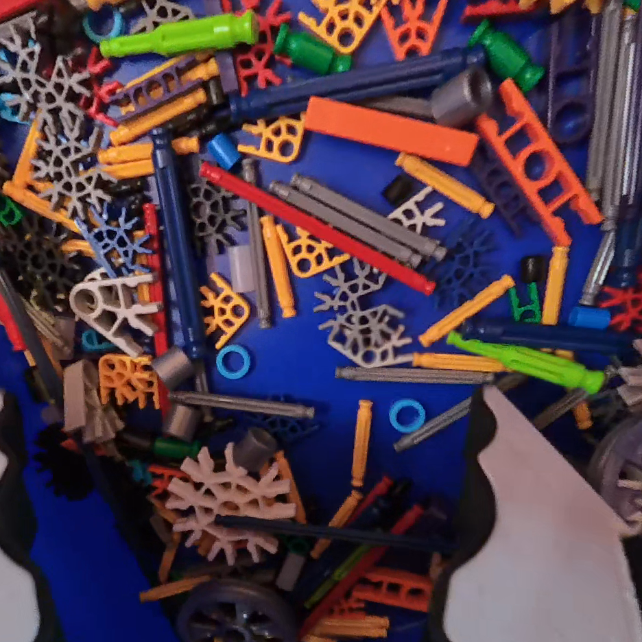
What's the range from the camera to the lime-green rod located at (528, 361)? 13.8 centimetres
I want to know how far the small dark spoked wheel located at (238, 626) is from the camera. 15.2 centimetres
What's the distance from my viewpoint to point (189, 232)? 14.7 centimetres
